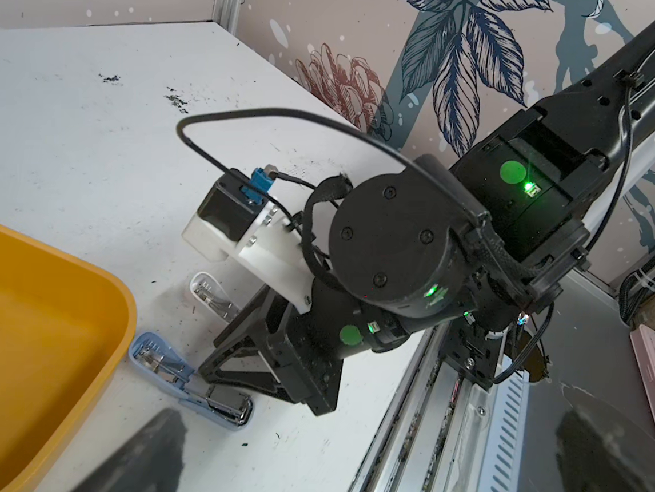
L/R of the blue stapler @ x=179, y=375 w.r.t. gripper: left
approach-axis distance from fingertips to the blue stapler @ x=179, y=375: 0.16 metres
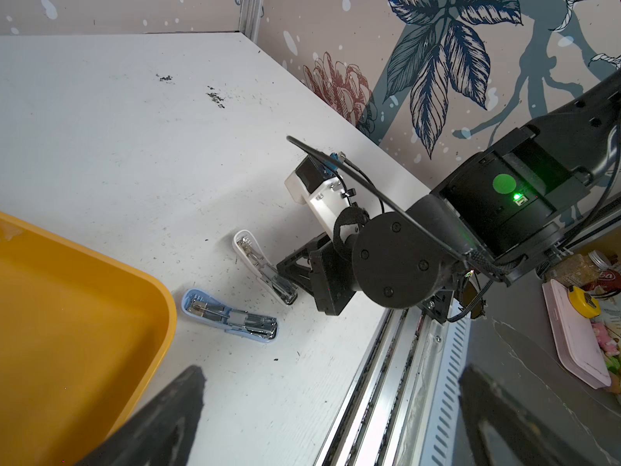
L/R of the white stapler @ x=255, y=261 w.r.t. gripper: left
approach-axis distance from fingertips to the blue stapler @ x=230, y=317: 0.16 metres
